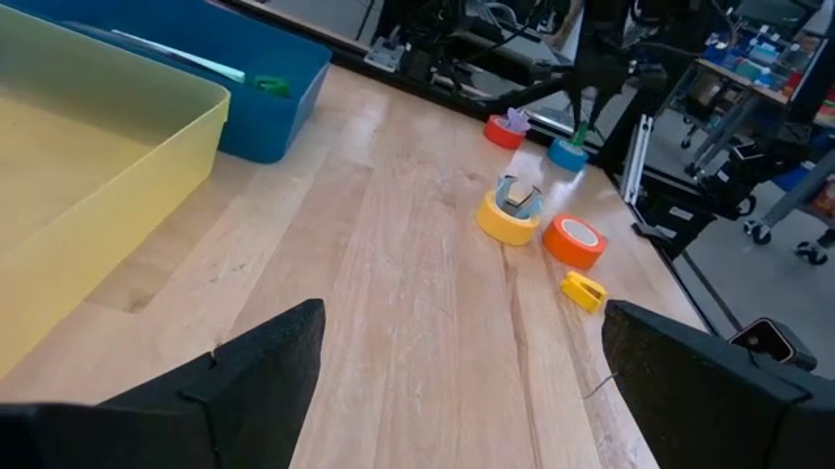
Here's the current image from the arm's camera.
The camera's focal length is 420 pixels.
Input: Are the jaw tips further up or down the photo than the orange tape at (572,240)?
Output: down
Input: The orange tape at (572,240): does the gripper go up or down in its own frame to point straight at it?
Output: down
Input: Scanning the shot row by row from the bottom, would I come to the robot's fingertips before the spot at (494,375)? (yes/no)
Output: no
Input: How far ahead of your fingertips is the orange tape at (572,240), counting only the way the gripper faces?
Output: about 303mm
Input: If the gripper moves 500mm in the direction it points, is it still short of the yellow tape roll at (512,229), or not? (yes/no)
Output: no
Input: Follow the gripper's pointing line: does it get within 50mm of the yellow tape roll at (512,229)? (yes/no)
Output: no
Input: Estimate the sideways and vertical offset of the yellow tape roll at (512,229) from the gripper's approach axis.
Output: 78mm to the right; 77mm down
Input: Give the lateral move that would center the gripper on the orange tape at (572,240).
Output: 141mm to the right
